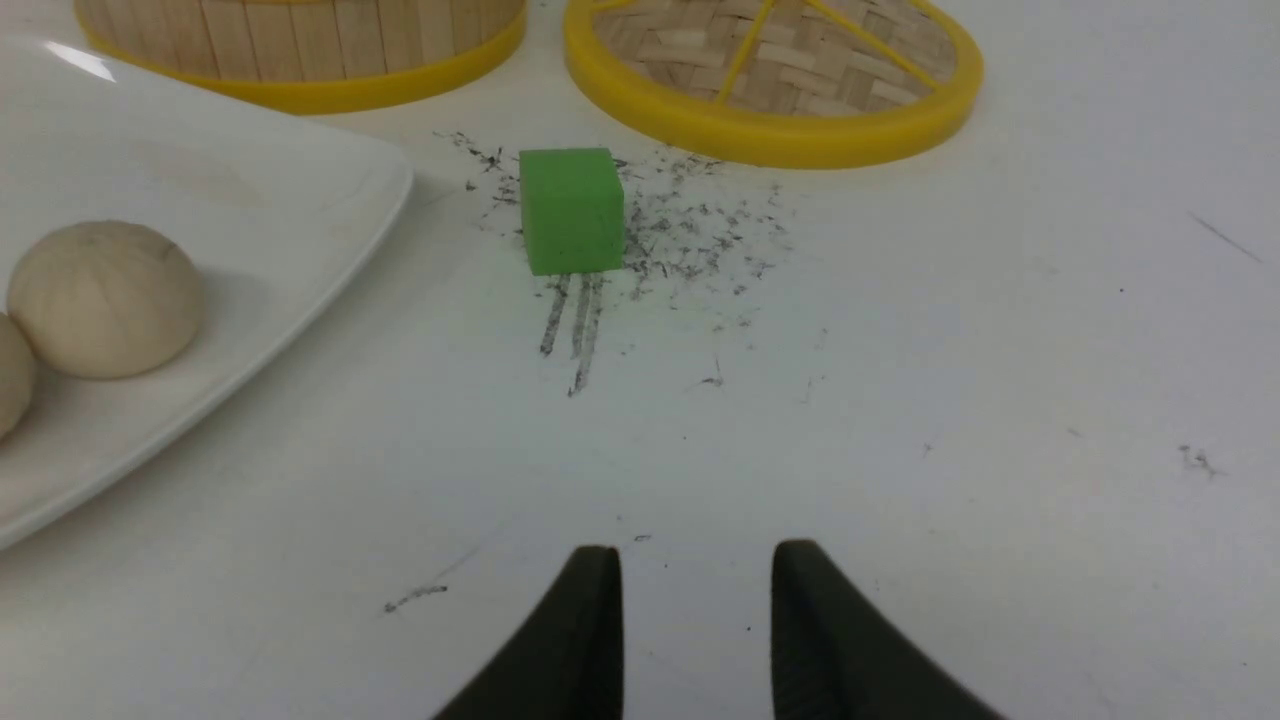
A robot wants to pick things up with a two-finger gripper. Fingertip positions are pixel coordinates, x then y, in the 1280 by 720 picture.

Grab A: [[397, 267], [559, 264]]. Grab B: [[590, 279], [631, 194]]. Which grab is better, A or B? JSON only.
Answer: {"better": "B", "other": "finger_hits_object"}

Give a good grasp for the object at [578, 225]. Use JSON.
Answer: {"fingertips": [[493, 232], [643, 226]]}

